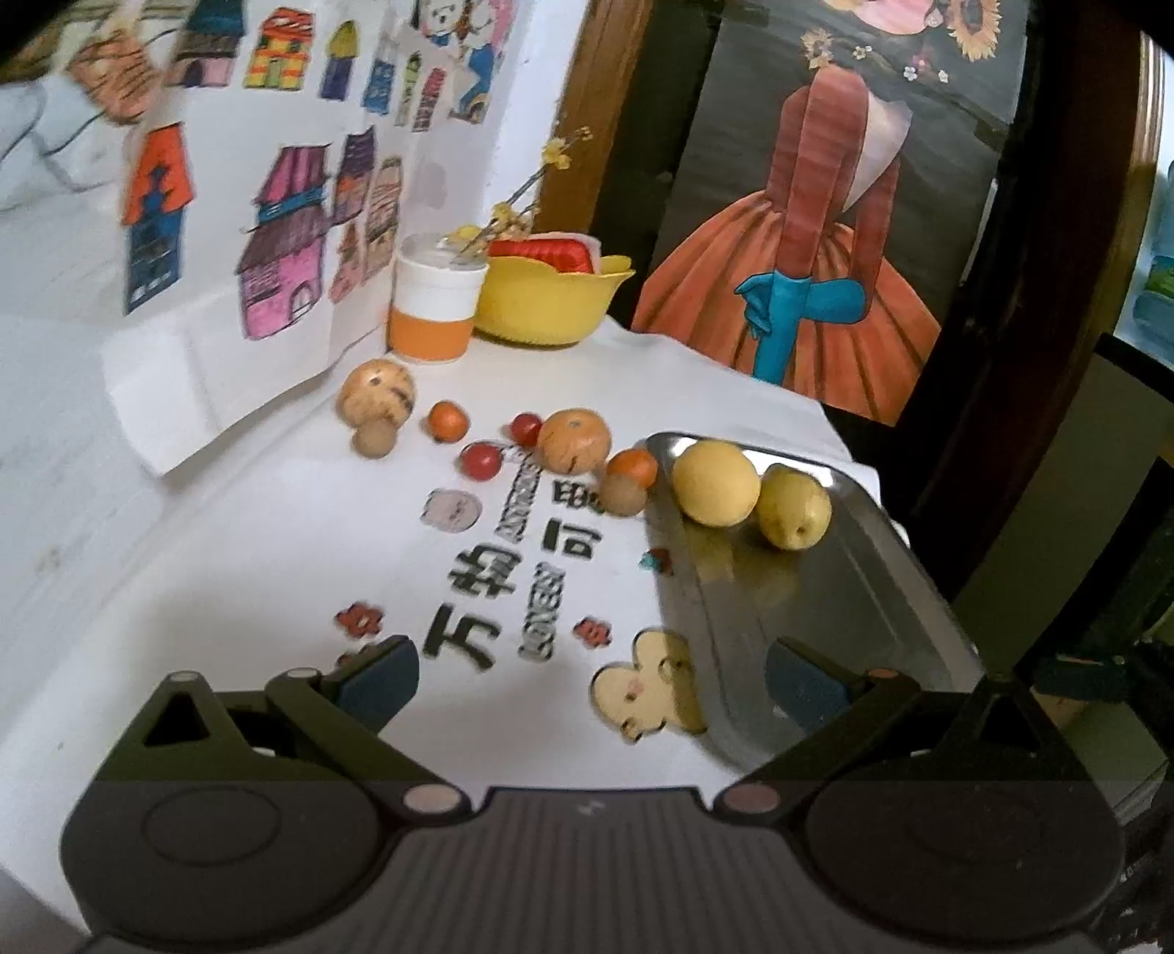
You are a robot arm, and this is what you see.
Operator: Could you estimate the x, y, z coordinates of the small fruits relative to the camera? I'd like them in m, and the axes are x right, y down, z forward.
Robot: [-0.010, -0.043, 0.343]
